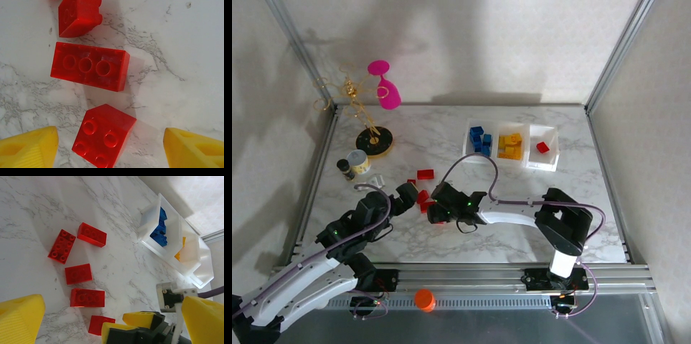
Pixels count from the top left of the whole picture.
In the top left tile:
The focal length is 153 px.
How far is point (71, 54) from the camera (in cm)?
13.1
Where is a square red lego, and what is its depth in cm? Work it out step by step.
Pixel: (103, 135)
Edge pixels: (80, 125), (123, 146)
Span in the image = sqrt((123 - 80)^2 + (146 - 125)^2) = 48 px
Actual span ≈ 3.0 cm
Distance = focal length * actual span / span in the image = 153 * 3.0 / 48 = 9.6 cm
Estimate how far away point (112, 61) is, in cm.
11.9
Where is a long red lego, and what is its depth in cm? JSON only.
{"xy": [89, 66], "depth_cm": 12.7}
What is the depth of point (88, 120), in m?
0.100
